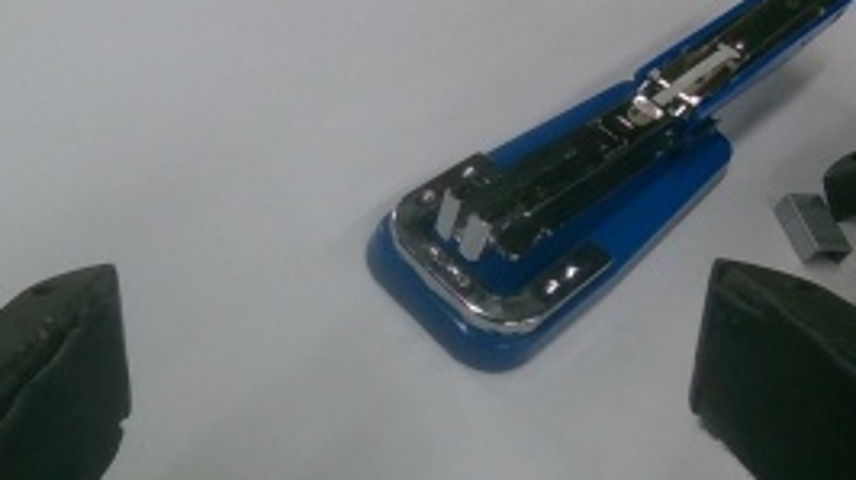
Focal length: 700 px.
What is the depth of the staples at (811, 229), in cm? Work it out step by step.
Physical size: about 2.4 cm
Edges: (792, 195), (829, 259)
Size in the image = sqrt((829 - 792)^2 + (259 - 195)^2) = 74 px
Depth = focal length * physical size / size in the image = 700 * 2.4 / 74 = 22.7 cm
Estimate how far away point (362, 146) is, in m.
0.24
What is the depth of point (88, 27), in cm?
26.6
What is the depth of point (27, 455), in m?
0.07
